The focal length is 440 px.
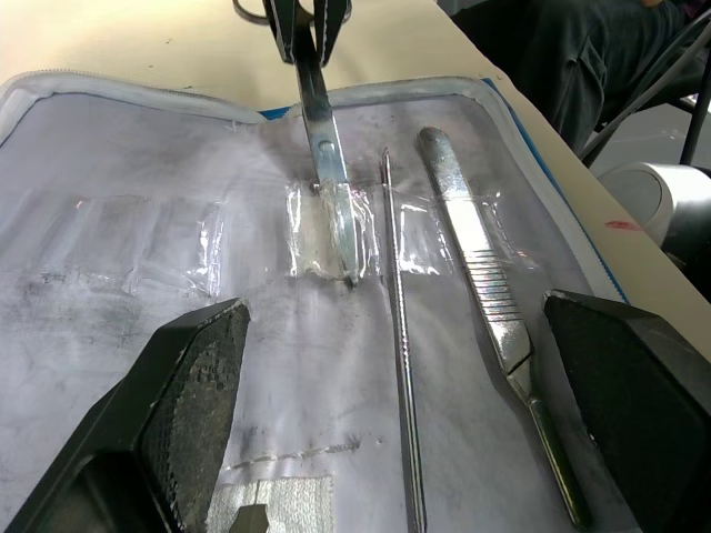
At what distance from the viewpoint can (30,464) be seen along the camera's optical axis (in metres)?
0.081

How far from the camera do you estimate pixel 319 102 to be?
0.141 m

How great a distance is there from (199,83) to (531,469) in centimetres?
18.4

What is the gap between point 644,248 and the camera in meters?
0.113

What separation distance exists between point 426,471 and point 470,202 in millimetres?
76

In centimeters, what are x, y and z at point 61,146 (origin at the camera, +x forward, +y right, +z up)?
(14.5, -9.8, 4.0)

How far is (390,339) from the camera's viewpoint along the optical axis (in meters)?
0.101

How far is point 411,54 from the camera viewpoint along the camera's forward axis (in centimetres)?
20.1

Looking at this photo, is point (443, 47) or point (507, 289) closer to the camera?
point (507, 289)

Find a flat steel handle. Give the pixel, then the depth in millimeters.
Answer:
[489, 290], 106 millimeters

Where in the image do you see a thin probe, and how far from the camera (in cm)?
(399, 332), 10.1 cm

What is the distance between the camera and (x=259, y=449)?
0.085 metres

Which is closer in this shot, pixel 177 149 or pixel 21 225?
pixel 21 225

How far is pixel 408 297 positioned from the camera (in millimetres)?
107

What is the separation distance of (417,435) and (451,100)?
5.05 inches

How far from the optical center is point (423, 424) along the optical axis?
0.287ft

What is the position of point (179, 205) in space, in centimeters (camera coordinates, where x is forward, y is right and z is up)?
(12.7, -5.1, 1.7)

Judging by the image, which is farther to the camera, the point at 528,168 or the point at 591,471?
the point at 528,168

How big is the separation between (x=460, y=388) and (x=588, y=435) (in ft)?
0.084
